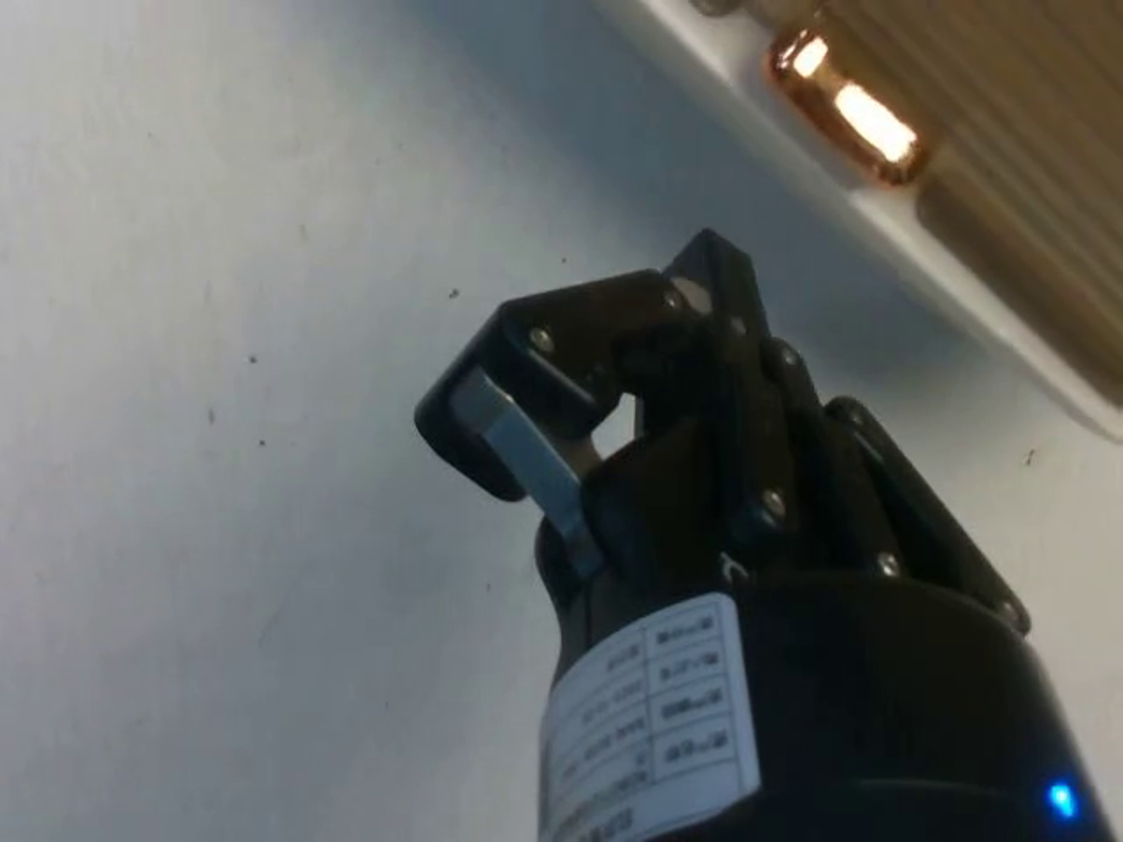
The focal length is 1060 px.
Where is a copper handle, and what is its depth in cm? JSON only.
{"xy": [848, 109], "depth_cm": 24.0}
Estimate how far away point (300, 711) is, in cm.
40.2
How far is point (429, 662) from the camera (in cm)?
40.5
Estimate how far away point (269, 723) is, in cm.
40.2
